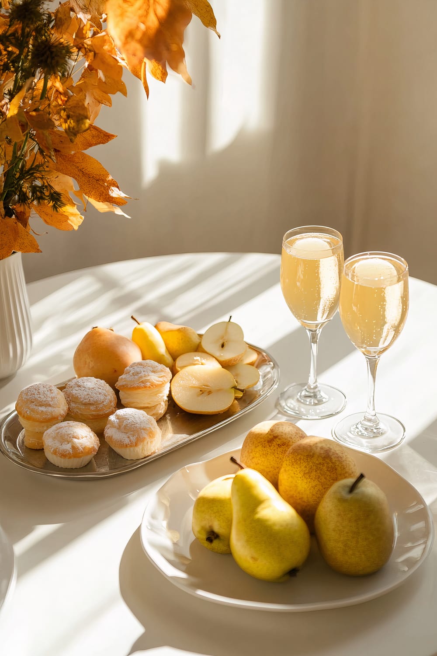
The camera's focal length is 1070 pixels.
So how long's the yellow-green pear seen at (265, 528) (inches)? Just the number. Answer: 3.7
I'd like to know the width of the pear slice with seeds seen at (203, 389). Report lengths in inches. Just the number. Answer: 2.5
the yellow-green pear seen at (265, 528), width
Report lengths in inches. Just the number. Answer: 2.3
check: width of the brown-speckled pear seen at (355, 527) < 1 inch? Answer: No
